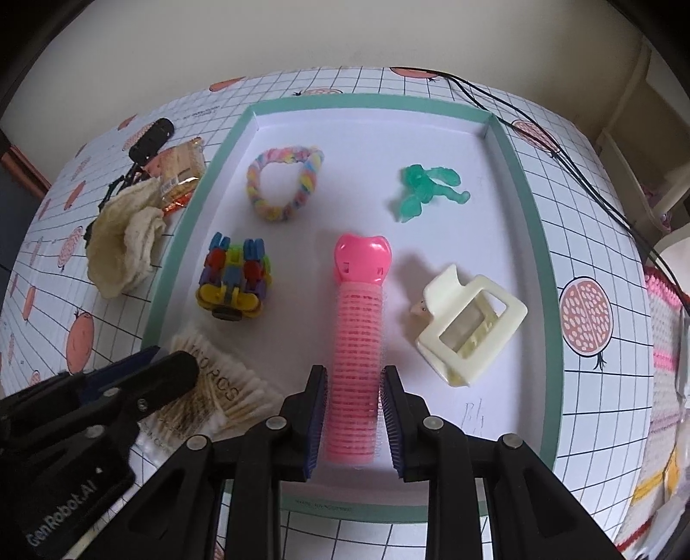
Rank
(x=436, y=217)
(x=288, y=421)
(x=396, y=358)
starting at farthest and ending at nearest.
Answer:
(x=436, y=217), (x=396, y=358), (x=288, y=421)

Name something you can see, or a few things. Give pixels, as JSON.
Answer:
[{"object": "tray", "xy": [395, 258]}]

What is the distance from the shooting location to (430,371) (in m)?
0.135

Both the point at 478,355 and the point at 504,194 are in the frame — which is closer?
the point at 478,355

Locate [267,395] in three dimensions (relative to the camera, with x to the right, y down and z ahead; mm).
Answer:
(-42, 47, 127)

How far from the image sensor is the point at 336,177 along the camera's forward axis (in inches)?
7.07

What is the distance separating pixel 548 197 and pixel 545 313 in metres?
0.128

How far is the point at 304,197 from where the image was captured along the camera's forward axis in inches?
6.29

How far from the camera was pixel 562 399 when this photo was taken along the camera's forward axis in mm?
95

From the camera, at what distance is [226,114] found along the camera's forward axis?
241mm

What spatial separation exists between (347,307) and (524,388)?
11.4 cm

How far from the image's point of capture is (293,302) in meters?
0.152

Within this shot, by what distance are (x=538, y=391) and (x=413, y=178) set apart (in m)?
0.158

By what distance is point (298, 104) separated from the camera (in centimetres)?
19.2

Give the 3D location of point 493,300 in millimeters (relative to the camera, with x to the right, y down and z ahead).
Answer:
(86, -2, 141)

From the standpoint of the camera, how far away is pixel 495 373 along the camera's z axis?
13.1 centimetres

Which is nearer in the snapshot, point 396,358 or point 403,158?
point 396,358

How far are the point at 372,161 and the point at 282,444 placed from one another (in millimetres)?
193
